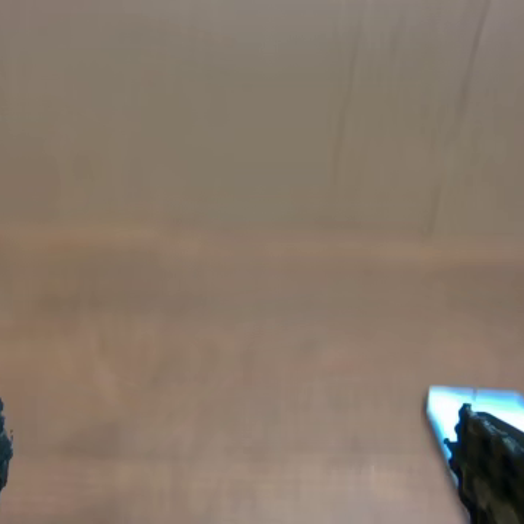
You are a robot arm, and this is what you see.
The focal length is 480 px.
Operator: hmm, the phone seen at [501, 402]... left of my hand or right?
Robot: right
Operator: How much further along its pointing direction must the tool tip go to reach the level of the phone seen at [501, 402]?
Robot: 20.2cm
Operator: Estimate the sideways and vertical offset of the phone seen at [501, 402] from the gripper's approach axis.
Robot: right by 20.1cm, down by 17.9cm
